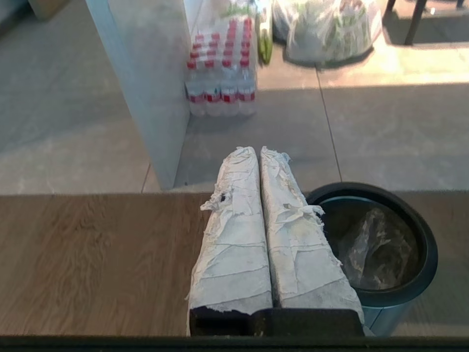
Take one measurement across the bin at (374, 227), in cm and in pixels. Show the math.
Physical size: about 20.7 cm
Edges: (354, 181), (409, 305)
Size in pixels = sqrt((409 - 354)^2 + (305 - 181)^2) = 136 px
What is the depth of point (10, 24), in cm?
201.7
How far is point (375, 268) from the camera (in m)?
0.524
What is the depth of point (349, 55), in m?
1.372
